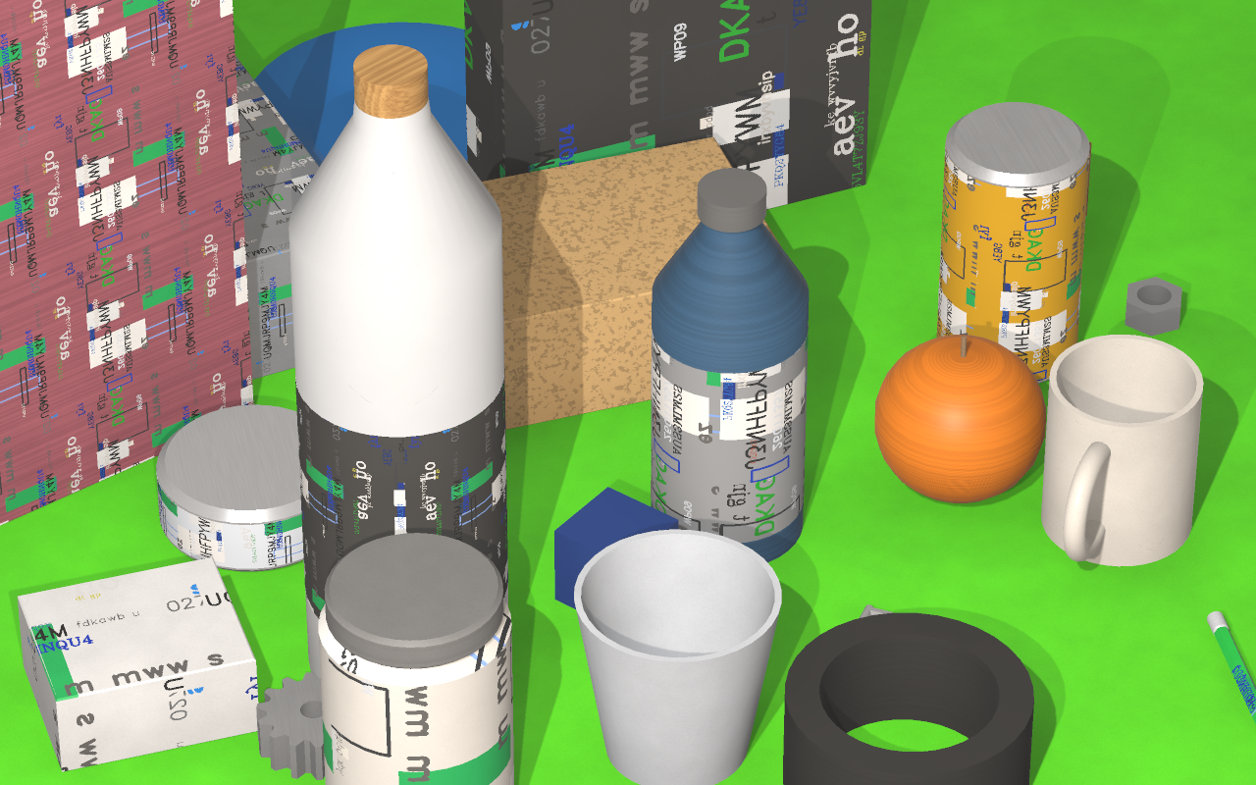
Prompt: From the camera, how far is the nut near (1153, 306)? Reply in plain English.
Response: Roughly 8.3 feet from the viewpoint.

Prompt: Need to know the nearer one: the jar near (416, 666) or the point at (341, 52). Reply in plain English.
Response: The jar near (416, 666) is closer to the camera.

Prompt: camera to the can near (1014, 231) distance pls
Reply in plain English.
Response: Roughly 8.1 feet from the viewpoint.

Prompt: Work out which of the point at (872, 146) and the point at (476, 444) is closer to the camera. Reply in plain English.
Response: I'd say the point at (476, 444).

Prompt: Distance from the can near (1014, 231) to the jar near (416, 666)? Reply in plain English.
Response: Roughly 1.4 feet in a straight line.

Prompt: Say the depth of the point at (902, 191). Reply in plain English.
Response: About 8.7 feet from the camera.

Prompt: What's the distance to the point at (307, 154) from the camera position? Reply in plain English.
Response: Around 8.4 feet.

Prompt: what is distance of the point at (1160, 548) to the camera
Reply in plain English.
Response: Estimated at 7.9 feet.

